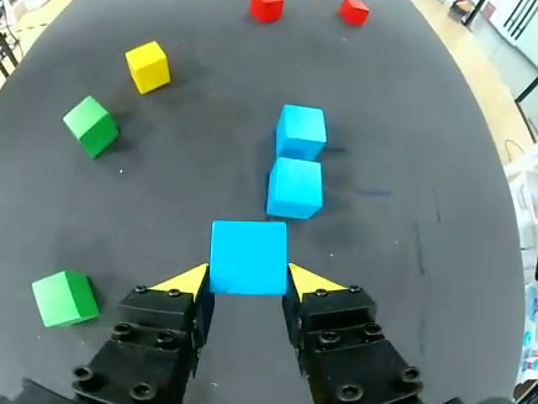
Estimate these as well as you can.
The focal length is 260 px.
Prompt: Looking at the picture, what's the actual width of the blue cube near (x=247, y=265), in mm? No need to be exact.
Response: 30 mm.

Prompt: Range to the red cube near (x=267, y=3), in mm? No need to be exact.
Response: 254 mm.

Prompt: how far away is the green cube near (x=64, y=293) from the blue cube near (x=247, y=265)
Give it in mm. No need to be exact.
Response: 112 mm.

